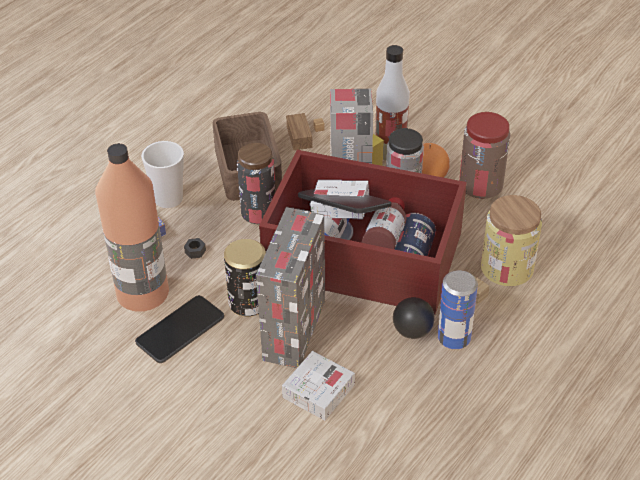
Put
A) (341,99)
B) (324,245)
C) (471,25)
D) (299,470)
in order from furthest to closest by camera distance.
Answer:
(471,25) → (341,99) → (324,245) → (299,470)

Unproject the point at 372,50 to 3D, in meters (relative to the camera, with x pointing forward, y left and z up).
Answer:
(2.382, -0.110, 0.399)

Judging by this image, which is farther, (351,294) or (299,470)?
(351,294)

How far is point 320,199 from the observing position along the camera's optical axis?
73.56 inches

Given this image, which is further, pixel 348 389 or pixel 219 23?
pixel 219 23

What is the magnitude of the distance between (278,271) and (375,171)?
0.362 m

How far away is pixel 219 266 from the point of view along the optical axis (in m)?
1.938

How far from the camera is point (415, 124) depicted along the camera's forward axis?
220.6 cm

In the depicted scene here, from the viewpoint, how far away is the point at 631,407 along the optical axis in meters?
1.718

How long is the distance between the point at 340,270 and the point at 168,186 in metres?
0.366

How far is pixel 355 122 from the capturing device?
6.285ft

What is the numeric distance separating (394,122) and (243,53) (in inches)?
18.42

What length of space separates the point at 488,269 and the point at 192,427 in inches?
22.02

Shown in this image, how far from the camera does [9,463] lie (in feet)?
5.439

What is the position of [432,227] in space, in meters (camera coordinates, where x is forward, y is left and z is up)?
(1.924, -0.191, 0.021)

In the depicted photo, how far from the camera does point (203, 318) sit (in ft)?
6.048

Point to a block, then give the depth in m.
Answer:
(299, 131), 2.150 m

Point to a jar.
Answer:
(485, 154)

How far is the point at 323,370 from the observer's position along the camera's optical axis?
5.694 feet
